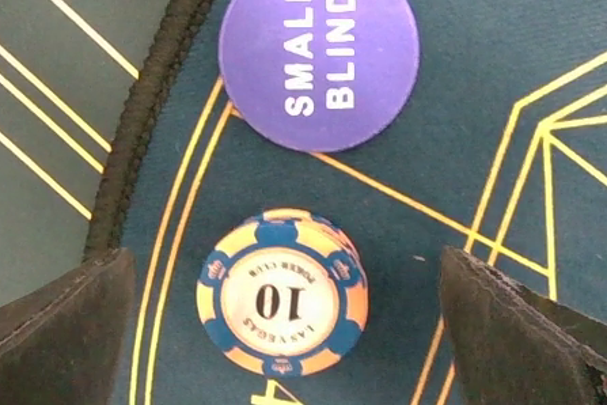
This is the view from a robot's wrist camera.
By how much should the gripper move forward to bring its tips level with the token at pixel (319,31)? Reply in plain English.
4.0 centimeters from the fingertips.
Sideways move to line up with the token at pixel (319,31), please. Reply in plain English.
0.9 centimeters right to line up with the token at pixel (319,31).
